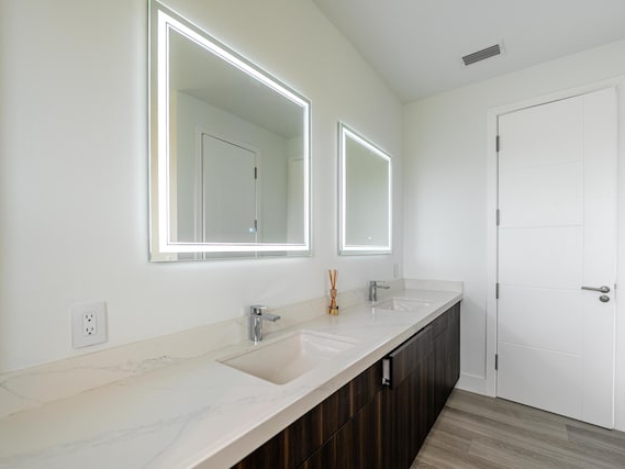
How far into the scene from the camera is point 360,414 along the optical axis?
1.11 meters

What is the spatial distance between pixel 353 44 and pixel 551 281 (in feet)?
7.44

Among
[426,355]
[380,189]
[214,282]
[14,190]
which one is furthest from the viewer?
[380,189]

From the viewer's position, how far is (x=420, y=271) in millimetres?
2832

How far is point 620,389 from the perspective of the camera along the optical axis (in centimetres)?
199

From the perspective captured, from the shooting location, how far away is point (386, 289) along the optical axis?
2.49m

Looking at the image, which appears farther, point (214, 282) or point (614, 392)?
point (614, 392)

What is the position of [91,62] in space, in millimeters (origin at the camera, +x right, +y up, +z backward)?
(-620, 485, -876)

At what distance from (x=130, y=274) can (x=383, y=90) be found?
2449 millimetres

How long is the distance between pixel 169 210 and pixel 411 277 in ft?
7.76

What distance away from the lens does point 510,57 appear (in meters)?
2.23

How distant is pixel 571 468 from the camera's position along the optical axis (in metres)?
1.65

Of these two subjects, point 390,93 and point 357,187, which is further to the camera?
point 390,93

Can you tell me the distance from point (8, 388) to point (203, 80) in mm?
1106

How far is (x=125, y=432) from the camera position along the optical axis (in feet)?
2.17

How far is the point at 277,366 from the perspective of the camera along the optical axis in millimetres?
1282

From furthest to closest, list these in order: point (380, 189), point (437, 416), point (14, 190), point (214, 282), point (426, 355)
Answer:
1. point (380, 189)
2. point (437, 416)
3. point (426, 355)
4. point (214, 282)
5. point (14, 190)

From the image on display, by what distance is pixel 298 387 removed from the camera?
0.86 m

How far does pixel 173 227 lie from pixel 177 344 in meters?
0.40

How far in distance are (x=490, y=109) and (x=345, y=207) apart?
1616mm

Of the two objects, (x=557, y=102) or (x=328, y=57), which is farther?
(x=557, y=102)

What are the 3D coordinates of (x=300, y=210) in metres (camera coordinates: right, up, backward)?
(-0.06, 0.13, -1.66)

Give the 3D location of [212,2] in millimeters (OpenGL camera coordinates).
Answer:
(-390, 908, -1206)
